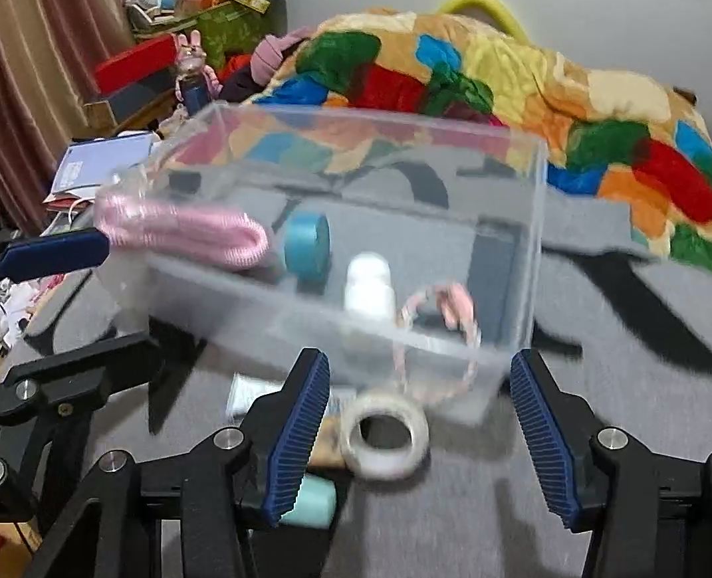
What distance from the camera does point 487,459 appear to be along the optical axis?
176 mm

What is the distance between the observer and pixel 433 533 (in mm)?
157

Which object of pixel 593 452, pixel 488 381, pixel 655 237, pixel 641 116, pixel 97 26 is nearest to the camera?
pixel 593 452

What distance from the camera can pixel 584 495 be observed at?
6.1cm

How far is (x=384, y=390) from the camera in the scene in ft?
0.56

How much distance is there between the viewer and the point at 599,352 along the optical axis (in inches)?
7.92

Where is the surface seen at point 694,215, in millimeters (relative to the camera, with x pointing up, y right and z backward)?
(97, 471, -425)

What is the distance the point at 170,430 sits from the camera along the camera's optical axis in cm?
20.4

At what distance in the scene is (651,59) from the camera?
1.09m

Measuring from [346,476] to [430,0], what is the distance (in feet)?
5.61

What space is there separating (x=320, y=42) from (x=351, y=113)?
1.773ft

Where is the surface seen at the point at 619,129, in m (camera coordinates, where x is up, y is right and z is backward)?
(0.263, 0.433, -0.543)

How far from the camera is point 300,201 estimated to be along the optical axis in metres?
0.32

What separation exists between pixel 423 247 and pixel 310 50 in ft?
1.94

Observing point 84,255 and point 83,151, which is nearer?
point 84,255

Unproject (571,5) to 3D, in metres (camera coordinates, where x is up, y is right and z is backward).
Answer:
(1.057, 0.769, -1.100)

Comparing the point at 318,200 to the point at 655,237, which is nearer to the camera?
the point at 318,200

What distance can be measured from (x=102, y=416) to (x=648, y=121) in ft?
2.69

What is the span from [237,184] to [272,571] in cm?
29.3

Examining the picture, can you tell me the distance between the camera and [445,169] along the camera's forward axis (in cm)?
26.1

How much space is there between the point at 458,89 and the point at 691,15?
47.60 inches

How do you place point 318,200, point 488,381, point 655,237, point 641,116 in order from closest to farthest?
point 488,381 < point 318,200 < point 655,237 < point 641,116

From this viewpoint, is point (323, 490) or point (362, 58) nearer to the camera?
point (323, 490)
